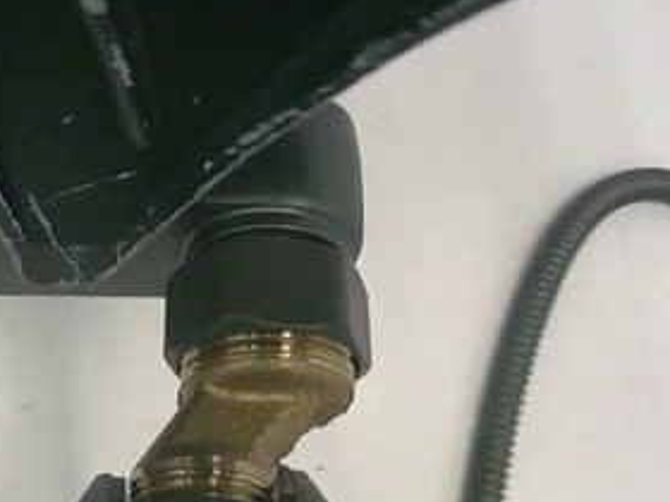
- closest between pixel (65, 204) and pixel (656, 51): Pixel (65, 204).
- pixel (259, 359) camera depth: 5.0 inches.
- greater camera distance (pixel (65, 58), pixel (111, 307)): Pixel (111, 307).
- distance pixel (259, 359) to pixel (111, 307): 6.7 inches.
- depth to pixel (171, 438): 5.0 inches.
